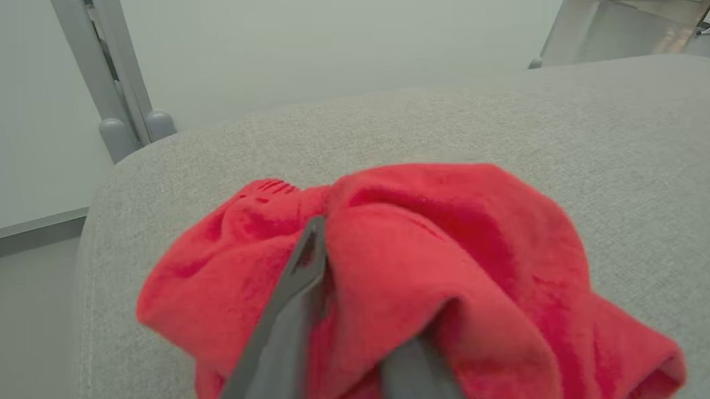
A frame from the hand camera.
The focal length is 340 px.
From the camera, how far is pixel column 581, row 155? 30.1 centimeters
Quick sanity check: pixel column 201, row 62 more than 21 centimeters out from the camera? Reply YES or NO. YES
How far is pixel column 596, row 115 from where the picture was taken? 36.2 centimeters
At what distance from the camera does pixel column 654, row 277 appear? 20.4 centimeters
is pixel column 47, row 326 nearer to camera compared to pixel column 508, row 64
Reply YES or NO. YES
how far away is pixel column 575, row 148 from pixel column 508, row 64 70.6 centimeters
Estimate how far from the lens pixel column 575, row 148 is. 31.0 centimeters
